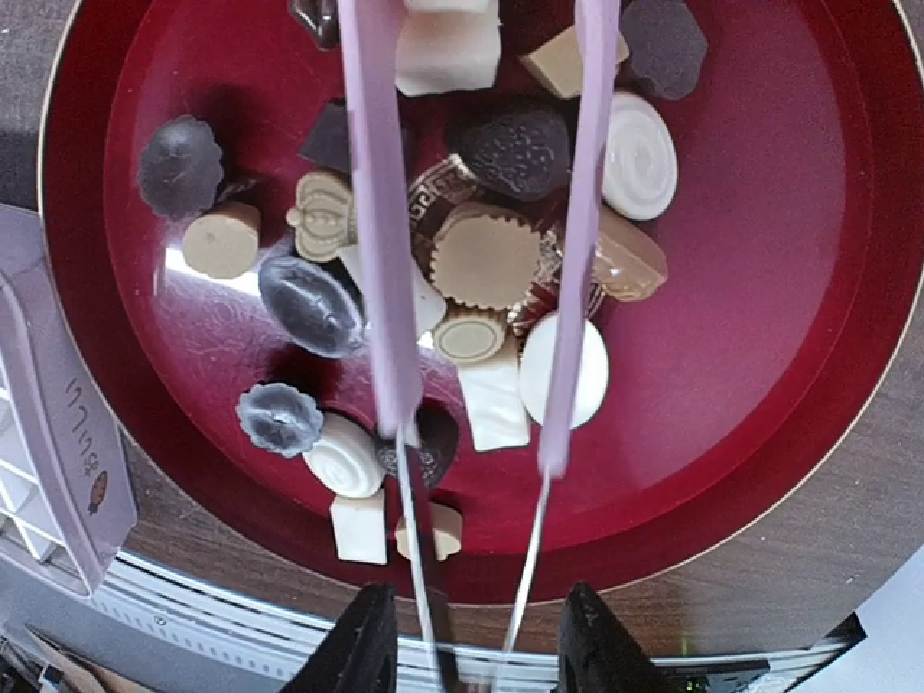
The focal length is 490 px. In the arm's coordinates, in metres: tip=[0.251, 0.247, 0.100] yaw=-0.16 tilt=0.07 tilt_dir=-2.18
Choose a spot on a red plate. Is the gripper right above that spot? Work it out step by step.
Red plate: pixel (755, 357)
Spot straight below the gripper: (481, 412)
Error right in the picture ≈ 0.104 m
Error up in the picture ≈ 0.008 m
Picture right, in the arm's axes = (cos(yaw), sin(yaw)) = (cos(-0.16), sin(-0.16)) = (0.987, -0.159)
Picture up, in the arm's axes = (-sin(yaw), cos(yaw)) = (0.159, 0.987)
Move = error right × picture right + error up × picture up = 0.104 × (0.987, -0.159) + 0.008 × (0.159, 0.987) = (0.104, -0.009) m
New position = tip + move = (0.251, 0.247) + (0.104, -0.009) = (0.355, 0.238) m
Distance to move = √(0.104² + (-0.009)²) = 0.104 m
Lined up (within 0.02 m)? 0.104 ≥ 0.02, so no
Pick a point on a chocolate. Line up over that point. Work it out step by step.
Chocolate: pixel (181, 173)
Spot straight below the gripper: (481, 412)
Error right in the picture ≈ -0.081 m
Error up in the picture ≈ 0.082 m
Picture right, in the arm's axes = (cos(yaw), sin(yaw)) = (cos(-0.16), sin(-0.16)) = (0.987, -0.159)
Picture up, in the arm's axes = (-sin(yaw), cos(yaw)) = (0.159, 0.987)
Move = error right × picture right + error up × picture up = -0.081 × (0.987, -0.159) + 0.082 × (0.159, 0.987) = (-0.067, 0.094) m
New position = tip + move = (0.251, 0.247) + (-0.067, 0.094) = (0.184, 0.341) m
Distance to move = √((-0.067)² + 0.094²) = 0.115 m
Already lined up (within 0.02 m)? 0.115 ≥ 0.02, so no
